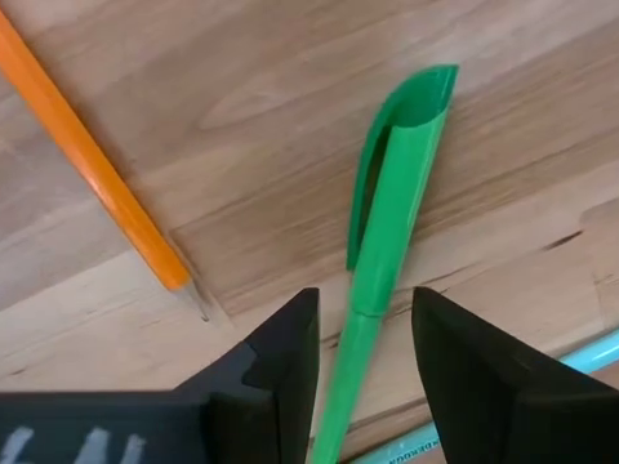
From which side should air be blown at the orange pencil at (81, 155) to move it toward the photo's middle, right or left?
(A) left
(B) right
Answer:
(A)
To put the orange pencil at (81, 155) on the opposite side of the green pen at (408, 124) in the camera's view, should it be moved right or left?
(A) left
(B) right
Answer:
(B)
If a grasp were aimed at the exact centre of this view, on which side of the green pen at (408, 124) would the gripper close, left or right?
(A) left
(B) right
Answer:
(A)
